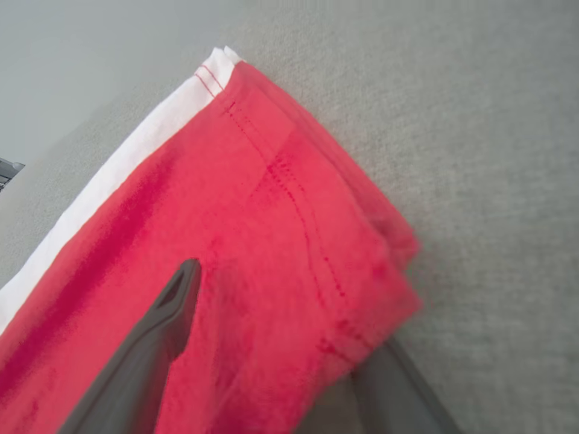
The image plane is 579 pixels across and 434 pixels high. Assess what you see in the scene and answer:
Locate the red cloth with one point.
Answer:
[245, 229]

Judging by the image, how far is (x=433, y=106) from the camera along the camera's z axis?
4.43 inches

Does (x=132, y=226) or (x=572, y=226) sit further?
(x=132, y=226)

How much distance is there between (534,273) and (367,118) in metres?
0.08

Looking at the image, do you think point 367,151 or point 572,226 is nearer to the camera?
point 572,226

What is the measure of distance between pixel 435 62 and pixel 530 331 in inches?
3.87

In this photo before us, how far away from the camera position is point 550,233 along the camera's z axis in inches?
3.26

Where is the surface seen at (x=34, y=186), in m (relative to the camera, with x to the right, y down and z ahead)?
(-0.317, -0.038, 0.331)

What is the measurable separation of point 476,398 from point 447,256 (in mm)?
36

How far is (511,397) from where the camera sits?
0.242ft

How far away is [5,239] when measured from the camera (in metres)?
0.31

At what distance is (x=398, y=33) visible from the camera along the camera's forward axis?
136mm

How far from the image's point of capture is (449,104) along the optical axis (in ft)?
0.36

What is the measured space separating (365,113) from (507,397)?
10.2 centimetres

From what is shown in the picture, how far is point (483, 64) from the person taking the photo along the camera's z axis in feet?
0.36

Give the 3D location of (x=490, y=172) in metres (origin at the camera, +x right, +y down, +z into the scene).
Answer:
(0.060, -0.014, 0.095)

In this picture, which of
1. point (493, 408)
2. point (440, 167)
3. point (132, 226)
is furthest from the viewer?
point (132, 226)

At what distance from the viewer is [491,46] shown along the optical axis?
0.11 meters
